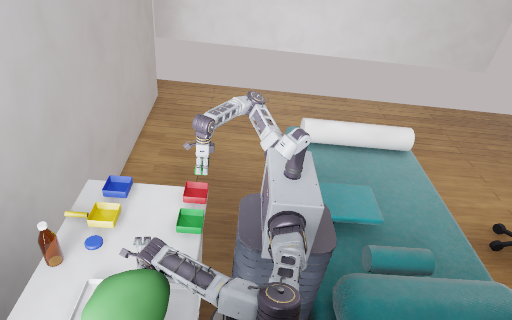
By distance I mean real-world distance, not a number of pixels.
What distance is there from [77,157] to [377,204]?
6.578ft

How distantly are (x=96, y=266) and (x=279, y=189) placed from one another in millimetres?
841

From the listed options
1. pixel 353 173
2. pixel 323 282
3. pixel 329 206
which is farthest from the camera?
pixel 353 173

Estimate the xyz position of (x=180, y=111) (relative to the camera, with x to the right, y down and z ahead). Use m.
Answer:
(-0.946, -0.608, 4.341)

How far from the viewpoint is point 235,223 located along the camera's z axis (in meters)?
2.96

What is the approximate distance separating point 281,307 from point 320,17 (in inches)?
245.08

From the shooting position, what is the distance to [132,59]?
132.54 inches

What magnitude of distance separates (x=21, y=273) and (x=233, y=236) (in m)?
1.47

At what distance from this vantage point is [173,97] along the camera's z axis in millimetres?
4610

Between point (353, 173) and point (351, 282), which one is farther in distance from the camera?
point (353, 173)

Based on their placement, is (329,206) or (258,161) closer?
(329,206)

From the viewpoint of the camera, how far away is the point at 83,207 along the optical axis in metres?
1.68

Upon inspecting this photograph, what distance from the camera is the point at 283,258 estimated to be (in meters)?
1.01

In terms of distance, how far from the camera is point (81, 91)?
2.31 m

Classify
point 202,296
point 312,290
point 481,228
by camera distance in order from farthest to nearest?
point 481,228 → point 312,290 → point 202,296

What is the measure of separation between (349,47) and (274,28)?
1464 millimetres

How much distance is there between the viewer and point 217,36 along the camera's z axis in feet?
20.87

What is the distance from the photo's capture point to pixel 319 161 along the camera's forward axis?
2740 millimetres

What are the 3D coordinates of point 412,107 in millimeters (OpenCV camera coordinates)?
(2351, -789, 5203)

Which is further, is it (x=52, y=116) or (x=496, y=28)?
(x=496, y=28)

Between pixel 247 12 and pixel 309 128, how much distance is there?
162.01 inches

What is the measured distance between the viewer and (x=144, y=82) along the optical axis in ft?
12.72

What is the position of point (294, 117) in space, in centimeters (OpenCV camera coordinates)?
(50.6, -55.8, 455.0)
